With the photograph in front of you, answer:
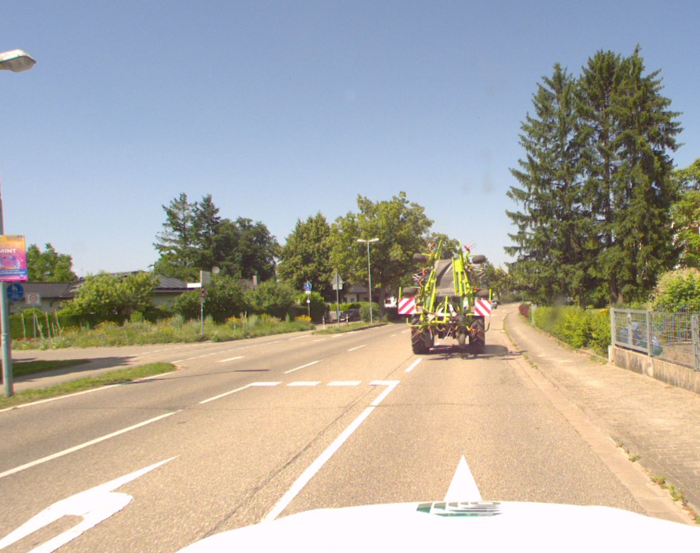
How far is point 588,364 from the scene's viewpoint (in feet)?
37.4

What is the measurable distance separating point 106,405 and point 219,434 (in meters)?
3.37

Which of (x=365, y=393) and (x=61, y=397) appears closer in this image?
(x=365, y=393)

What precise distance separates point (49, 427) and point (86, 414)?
2.98 ft

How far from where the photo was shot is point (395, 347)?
1927cm

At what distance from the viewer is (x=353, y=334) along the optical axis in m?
28.9

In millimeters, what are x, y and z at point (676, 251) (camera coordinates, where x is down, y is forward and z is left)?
(-1882, 33221, -23225)

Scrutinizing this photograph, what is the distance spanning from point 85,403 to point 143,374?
13.4ft

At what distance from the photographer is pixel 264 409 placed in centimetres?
820

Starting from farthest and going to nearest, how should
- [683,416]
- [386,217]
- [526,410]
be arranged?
[386,217] > [526,410] > [683,416]

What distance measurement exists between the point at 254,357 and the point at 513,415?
1190 centimetres

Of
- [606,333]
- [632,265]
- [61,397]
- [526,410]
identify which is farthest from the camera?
[632,265]

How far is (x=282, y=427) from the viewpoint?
6.82 metres

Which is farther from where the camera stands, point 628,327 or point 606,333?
point 606,333

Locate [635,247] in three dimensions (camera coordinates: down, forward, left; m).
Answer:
(-1.99, 31.86, -19.18)

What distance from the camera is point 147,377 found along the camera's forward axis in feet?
43.5

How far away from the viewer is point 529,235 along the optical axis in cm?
3548

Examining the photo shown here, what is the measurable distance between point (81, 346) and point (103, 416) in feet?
72.0

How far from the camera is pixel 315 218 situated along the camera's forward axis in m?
62.1

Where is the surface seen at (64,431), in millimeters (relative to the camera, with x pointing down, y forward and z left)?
(2010, 7525, 3603)

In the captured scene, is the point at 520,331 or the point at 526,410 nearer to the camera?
the point at 526,410

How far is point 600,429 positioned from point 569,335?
1121 centimetres

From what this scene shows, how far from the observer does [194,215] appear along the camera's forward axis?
8521 centimetres
